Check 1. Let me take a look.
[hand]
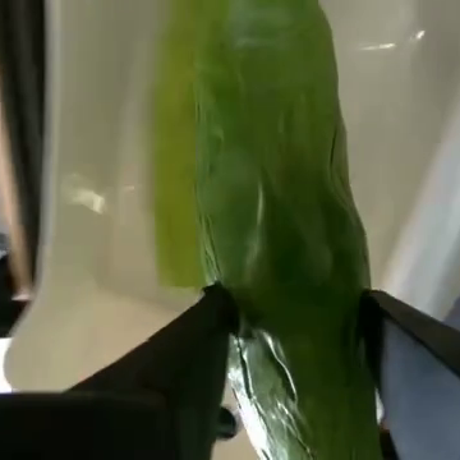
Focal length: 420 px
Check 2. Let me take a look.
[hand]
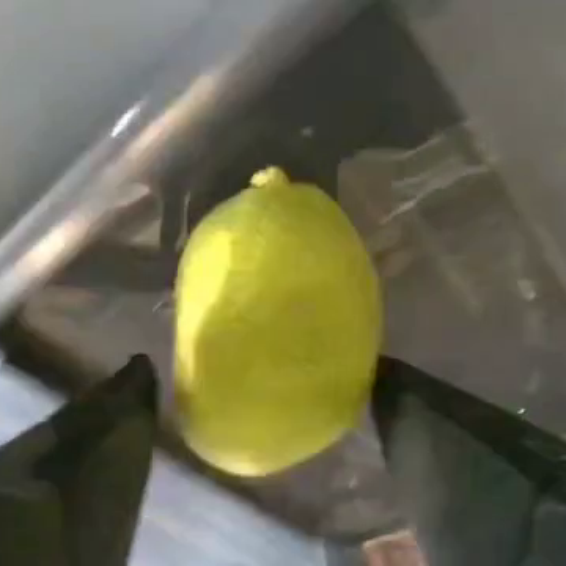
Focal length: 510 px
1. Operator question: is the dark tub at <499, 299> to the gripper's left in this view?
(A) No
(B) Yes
(A)
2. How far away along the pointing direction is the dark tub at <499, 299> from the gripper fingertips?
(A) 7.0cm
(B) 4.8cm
(B)
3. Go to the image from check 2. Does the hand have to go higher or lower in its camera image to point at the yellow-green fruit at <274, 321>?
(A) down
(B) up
(B)
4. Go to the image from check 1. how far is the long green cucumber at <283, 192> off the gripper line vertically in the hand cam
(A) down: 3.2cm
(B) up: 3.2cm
(B)
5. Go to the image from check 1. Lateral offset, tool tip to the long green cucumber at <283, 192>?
Left: 0.5cm.
